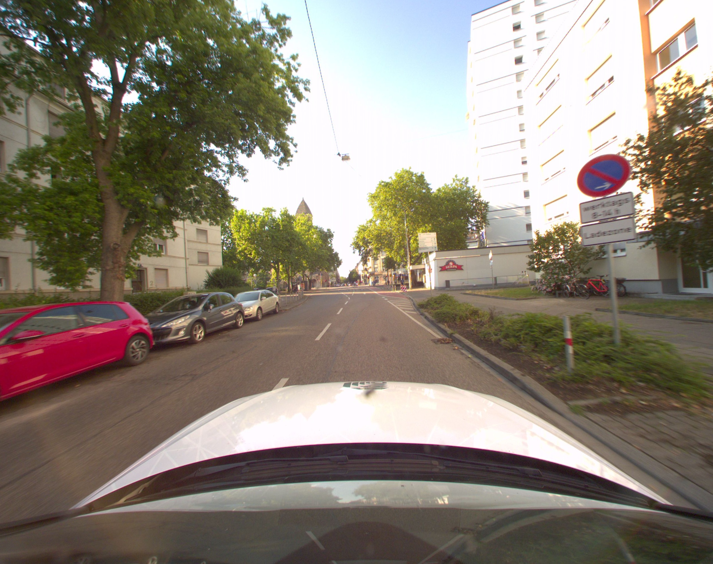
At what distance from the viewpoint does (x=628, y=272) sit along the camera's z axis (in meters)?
12.6

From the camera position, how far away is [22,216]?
30.2 feet

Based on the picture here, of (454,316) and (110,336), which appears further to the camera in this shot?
(454,316)

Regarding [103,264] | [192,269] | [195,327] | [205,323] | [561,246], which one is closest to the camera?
[195,327]

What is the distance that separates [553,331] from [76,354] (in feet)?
27.3

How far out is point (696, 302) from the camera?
7.85 m

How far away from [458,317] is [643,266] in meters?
10.0

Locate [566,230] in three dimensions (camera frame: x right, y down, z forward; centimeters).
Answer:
(1084, -262, 1410)

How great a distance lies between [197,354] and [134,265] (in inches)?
371

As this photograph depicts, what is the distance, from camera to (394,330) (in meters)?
8.54

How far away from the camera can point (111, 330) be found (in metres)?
5.21

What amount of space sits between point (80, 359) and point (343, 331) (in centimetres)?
567

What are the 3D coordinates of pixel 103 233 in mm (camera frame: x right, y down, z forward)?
(-10228, -1815, 10584)

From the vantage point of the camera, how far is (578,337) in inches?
175

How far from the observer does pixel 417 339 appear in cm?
696

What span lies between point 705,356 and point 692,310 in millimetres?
4565

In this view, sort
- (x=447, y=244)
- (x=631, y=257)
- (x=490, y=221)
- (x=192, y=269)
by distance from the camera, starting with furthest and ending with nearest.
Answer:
1. (x=490, y=221)
2. (x=447, y=244)
3. (x=192, y=269)
4. (x=631, y=257)

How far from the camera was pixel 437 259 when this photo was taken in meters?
30.6

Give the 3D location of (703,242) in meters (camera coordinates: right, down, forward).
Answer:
(8.47, -0.93, 6.61)

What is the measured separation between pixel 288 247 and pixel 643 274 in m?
49.1

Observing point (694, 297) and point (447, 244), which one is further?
point (447, 244)

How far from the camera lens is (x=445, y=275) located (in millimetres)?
30442
